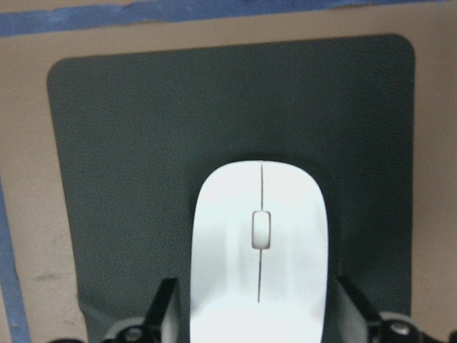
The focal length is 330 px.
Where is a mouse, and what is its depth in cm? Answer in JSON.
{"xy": [259, 261], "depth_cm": 14.2}
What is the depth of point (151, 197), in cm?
15.6
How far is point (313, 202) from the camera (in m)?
0.141
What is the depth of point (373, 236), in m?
0.158
